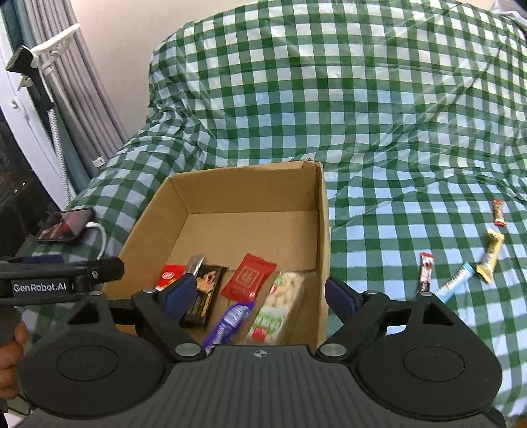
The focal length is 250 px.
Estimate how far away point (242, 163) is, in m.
0.628
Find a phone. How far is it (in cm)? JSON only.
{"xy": [65, 226], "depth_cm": 33.8}
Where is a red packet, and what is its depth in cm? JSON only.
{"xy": [174, 269], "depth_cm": 39.5}
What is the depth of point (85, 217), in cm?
34.5
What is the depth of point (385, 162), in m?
0.495
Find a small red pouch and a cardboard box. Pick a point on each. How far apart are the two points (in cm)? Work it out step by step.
Small red pouch: at (251, 274), depth ≈ 35.7 cm
Cardboard box: at (267, 211), depth ≈ 45.9 cm
Gap across the image ≈ 9.8 cm
Depth gap = 45.9 - 35.7 = 10.2 cm
Straight-line distance = √(gap across the image² + depth gap²) = √(9.8² + 10.2²) = 14.1 cm
